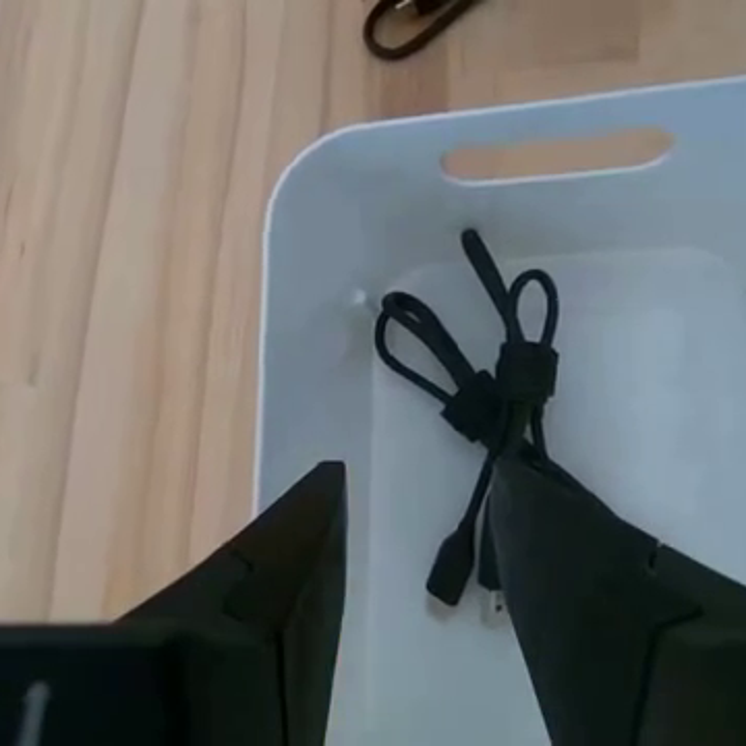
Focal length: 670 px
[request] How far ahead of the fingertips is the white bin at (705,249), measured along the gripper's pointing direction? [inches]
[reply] 4.5
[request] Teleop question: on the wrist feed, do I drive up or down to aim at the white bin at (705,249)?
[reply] up
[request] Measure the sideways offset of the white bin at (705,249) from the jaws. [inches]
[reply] right: 3.8
